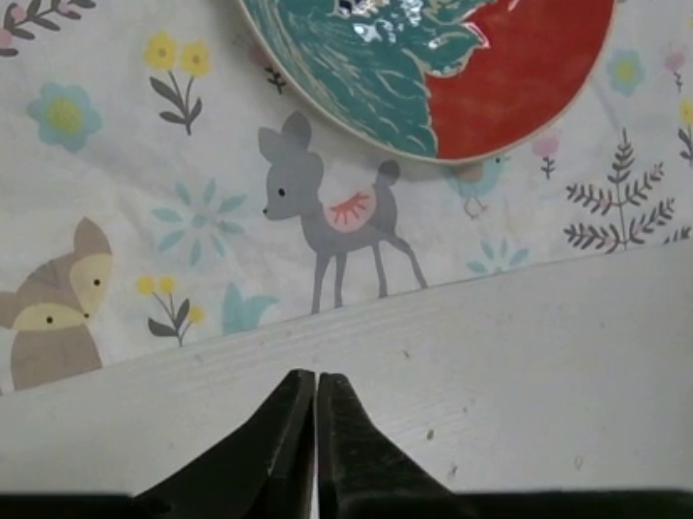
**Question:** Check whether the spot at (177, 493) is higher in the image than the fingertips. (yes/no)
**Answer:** no

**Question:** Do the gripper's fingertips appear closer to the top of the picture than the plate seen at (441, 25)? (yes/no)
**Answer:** no

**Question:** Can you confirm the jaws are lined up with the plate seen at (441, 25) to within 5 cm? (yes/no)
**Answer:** no

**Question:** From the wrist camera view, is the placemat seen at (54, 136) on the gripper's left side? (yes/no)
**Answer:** yes

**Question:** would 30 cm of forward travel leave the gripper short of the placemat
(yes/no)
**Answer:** no

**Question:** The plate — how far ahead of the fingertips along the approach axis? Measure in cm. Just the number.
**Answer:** 22.6

